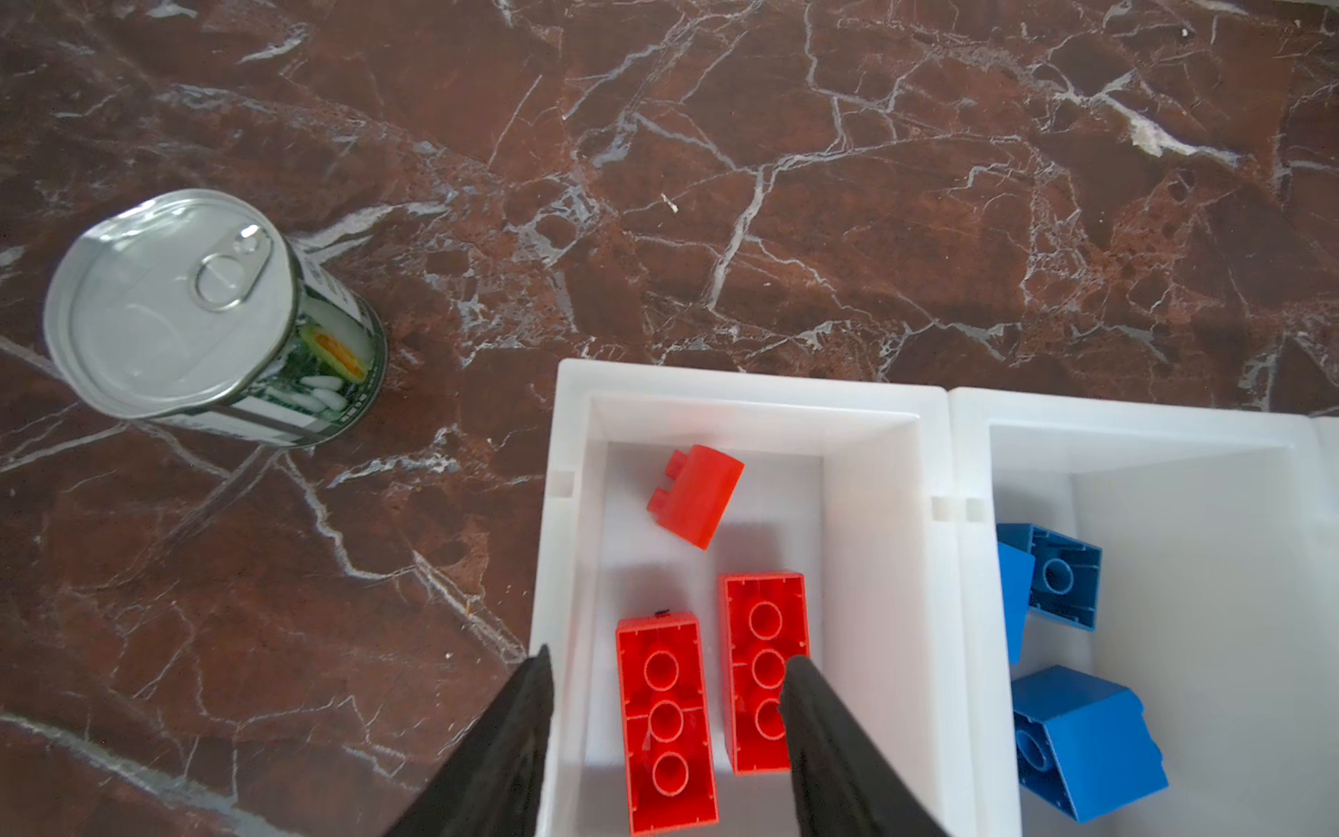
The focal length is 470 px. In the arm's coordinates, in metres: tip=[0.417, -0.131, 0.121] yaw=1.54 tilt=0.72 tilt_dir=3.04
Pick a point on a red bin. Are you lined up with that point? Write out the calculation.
Red bin: pixel (754, 381)
Going straight down, the gripper lands at: (648, 620)
Offset right in the picture ≈ 0.030 m
Offset up in the picture ≈ 0.072 m
Picture right, in the arm's axes = (cos(yaw), sin(yaw)) = (cos(1.54), sin(1.54)) = (0.031, 1.000)
Picture up, in the arm's axes = (-sin(yaw), cos(yaw)) = (-1.000, 0.031)
Move = offset right * picture right + offset up * picture up = 0.030 * (0.031, 1.000) + 0.072 * (-1.000, 0.031) = (-0.071, 0.032) m
New position = tip + move = (0.417, -0.131) + (-0.071, 0.032) = (0.346, -0.099) m
Length of the move = sqrt((-0.071)^2 + 0.032^2) = 0.078 m
Lined up (within 0.02 m)? 0.078 >= 0.02, so no
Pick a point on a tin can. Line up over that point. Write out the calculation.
Tin can: pixel (210, 311)
Going straight down, the gripper lands at: (648, 620)
Offset right in the picture ≈ -0.150 m
Offset up in the picture ≈ 0.098 m
Picture right, in the arm's axes = (cos(yaw), sin(yaw)) = (cos(1.54), sin(1.54)) = (0.031, 1.000)
Picture up, in the arm's axes = (-sin(yaw), cos(yaw)) = (-1.000, 0.031)
Move = offset right * picture right + offset up * picture up = -0.150 * (0.031, 1.000) + 0.098 * (-1.000, 0.031) = (-0.103, -0.147) m
New position = tip + move = (0.417, -0.131) + (-0.103, -0.147) = (0.314, -0.278) m
Length of the move = sqrt((-0.103)^2 + (-0.147)^2) = 0.179 m
Lined up before the move (within 0.02 m)? 0.179 >= 0.02, so no
